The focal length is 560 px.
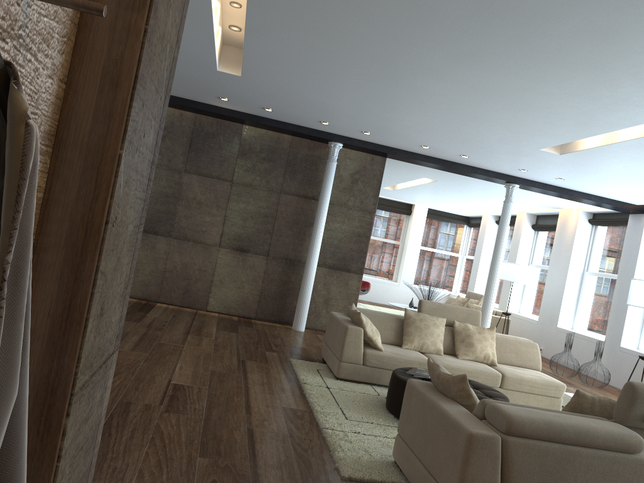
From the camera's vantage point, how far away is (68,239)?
3.01 ft

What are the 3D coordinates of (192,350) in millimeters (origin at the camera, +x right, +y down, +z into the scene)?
(-1352, 1136, 5807)

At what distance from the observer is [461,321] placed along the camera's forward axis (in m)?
6.63

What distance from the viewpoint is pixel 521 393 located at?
6029 millimetres

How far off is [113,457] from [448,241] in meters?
14.5

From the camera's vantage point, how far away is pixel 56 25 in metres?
0.82

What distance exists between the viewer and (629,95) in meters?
4.44

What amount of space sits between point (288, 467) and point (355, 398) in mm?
1863

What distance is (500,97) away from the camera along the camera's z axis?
16.7 feet

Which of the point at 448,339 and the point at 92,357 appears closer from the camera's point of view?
the point at 92,357

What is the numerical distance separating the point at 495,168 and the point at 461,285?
8332 millimetres

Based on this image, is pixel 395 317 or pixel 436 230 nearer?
pixel 395 317

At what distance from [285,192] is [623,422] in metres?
6.17

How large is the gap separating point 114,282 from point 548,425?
251 cm

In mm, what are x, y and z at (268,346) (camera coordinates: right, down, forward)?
(-651, 1282, 6827)

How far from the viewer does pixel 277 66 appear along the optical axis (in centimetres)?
553

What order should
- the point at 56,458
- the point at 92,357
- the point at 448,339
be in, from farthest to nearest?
1. the point at 448,339
2. the point at 92,357
3. the point at 56,458

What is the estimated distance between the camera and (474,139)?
6.90 meters

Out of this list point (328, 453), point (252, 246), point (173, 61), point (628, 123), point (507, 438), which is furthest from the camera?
point (252, 246)

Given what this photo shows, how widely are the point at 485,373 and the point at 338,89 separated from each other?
3.40 metres

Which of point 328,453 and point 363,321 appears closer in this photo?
point 328,453

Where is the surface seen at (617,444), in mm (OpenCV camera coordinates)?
(1545, 1062, 2912)

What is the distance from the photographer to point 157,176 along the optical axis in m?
8.30
